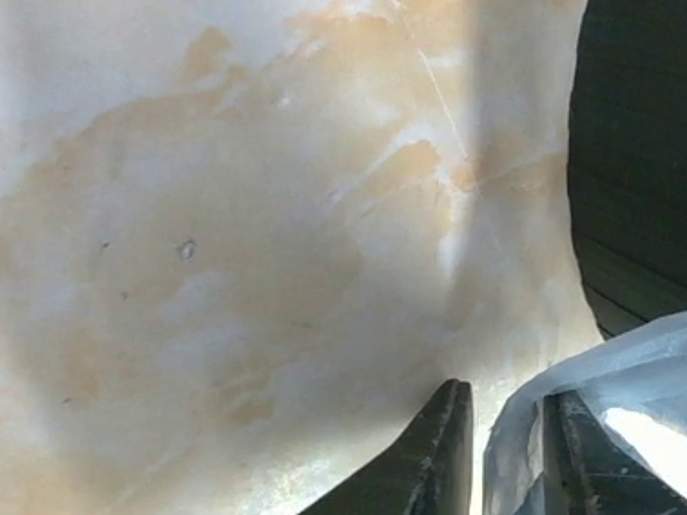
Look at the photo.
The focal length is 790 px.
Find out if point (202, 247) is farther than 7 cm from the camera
Yes

